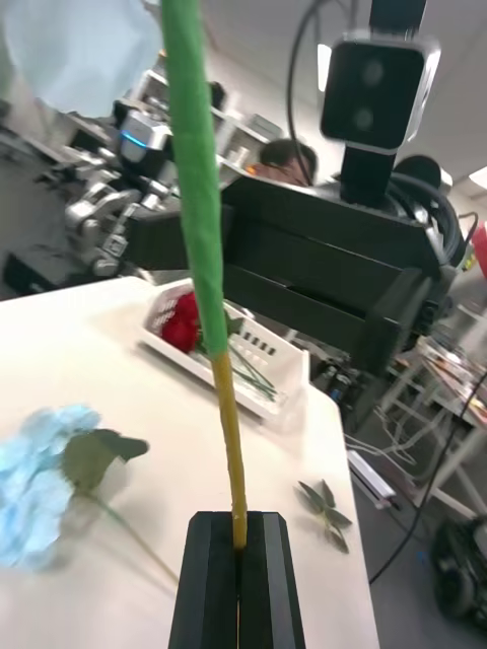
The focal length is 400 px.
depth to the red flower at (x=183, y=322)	0.851 m
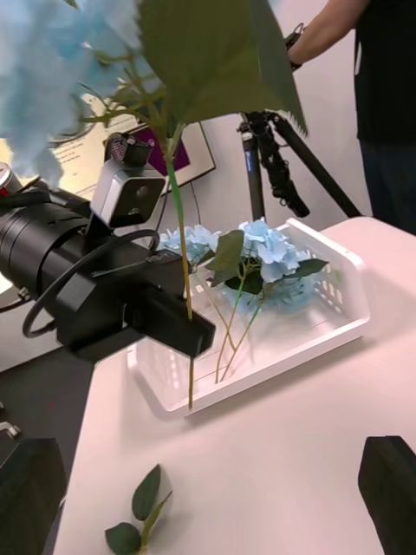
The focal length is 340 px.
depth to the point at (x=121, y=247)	0.265 m
